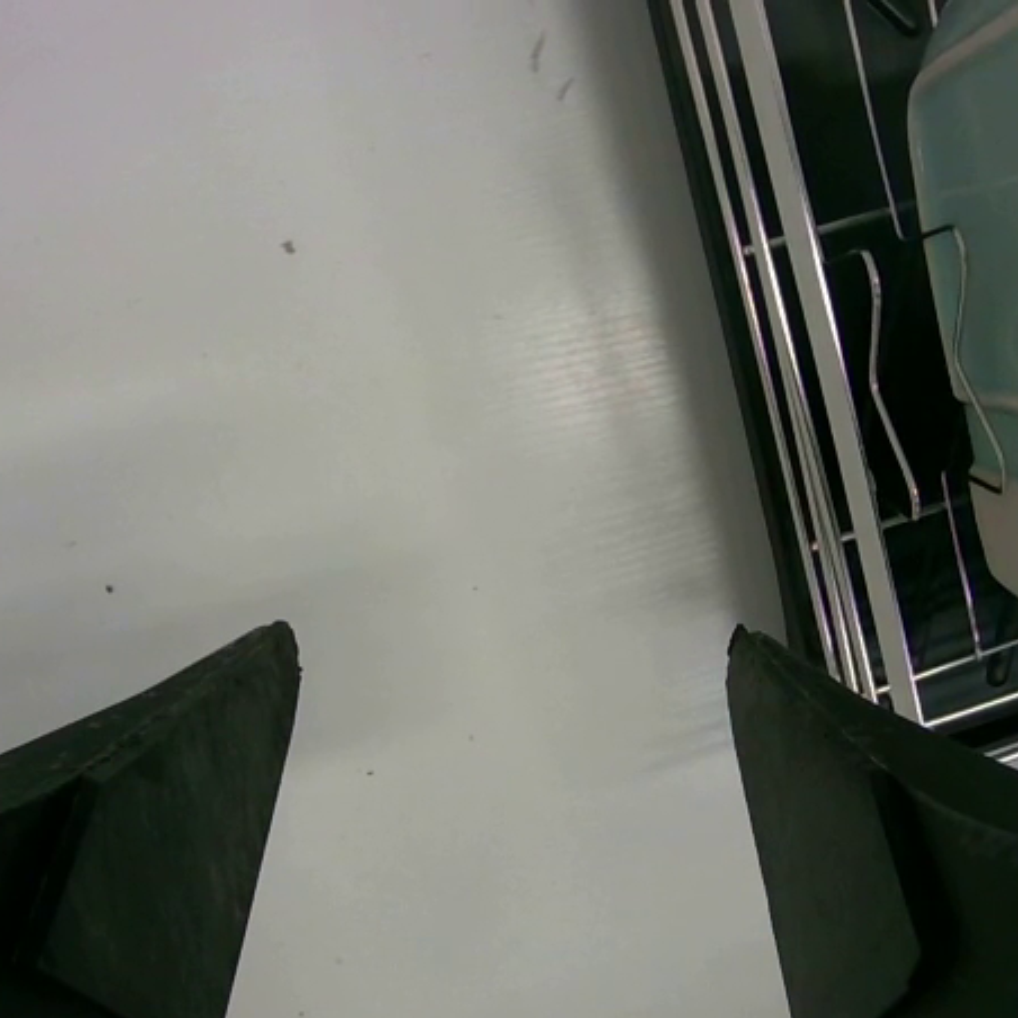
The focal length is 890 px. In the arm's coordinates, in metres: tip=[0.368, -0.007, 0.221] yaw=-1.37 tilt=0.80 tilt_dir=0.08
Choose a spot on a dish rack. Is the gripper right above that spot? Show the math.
Dish rack: at (764, 100)
Spot straight below the gripper: (472, 545)
Gap right in the picture ≈ 0.071 m
Gap up in the picture ≈ 0.122 m
Picture right, in the arm's axes = (cos(yaw), sin(yaw)) = (cos(-1.37), sin(-1.37)) = (0.199, -0.980)
Picture up, in the arm's axes = (-sin(yaw), cos(yaw)) = (0.980, 0.199)
Move = gap right · picture right + gap up · picture up = 0.071 · (0.199, -0.980) + 0.122 · (0.980, 0.199) = (0.134, -0.045) m
Goal = tip + move = (0.368, -0.007) + (0.134, -0.045) = (0.502, -0.052) m
Distance to move = √(0.134² + (-0.045)²) = 0.141 m
Lined up (within 0.02 m)? 0.141 ≥ 0.02, so no
